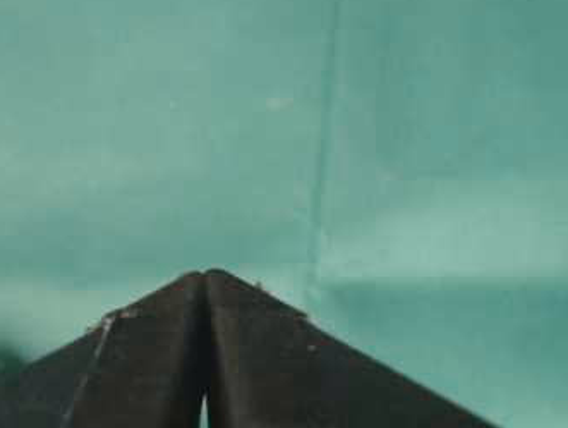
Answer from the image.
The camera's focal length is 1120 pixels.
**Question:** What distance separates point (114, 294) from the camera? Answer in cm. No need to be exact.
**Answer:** 38

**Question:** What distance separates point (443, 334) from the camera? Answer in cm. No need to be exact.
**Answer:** 40

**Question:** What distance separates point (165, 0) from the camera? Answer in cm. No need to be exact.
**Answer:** 35

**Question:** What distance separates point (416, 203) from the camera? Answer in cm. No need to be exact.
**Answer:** 39

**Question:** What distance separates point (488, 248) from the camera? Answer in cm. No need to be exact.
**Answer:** 40

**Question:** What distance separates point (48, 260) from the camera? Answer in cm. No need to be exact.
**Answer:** 37

